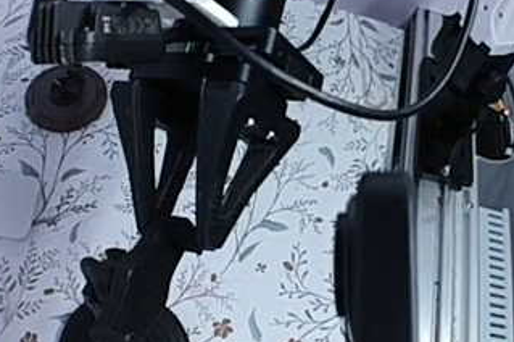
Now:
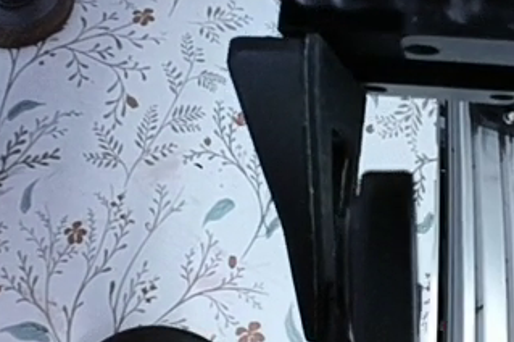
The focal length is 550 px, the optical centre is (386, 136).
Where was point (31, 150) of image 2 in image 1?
[77, 202]
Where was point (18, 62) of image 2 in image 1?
[68, 141]
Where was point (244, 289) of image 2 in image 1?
[220, 296]
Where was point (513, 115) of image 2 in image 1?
[448, 167]
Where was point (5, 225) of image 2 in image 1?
[58, 250]
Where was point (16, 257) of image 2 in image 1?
[65, 271]
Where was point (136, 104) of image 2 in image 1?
hidden
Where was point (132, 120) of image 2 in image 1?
hidden
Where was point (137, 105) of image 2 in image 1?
hidden
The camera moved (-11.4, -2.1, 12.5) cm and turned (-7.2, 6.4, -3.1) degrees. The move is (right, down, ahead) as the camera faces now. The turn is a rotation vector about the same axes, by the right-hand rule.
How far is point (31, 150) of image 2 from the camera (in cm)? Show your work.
Match in image 1: (77, 202)
Lens distortion: too large to triangulate
Estimated depth ≈ 30.1 cm
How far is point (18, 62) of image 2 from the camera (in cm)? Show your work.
Match in image 1: (68, 141)
Lens distortion: too large to triangulate
Estimated depth ≈ 32.4 cm
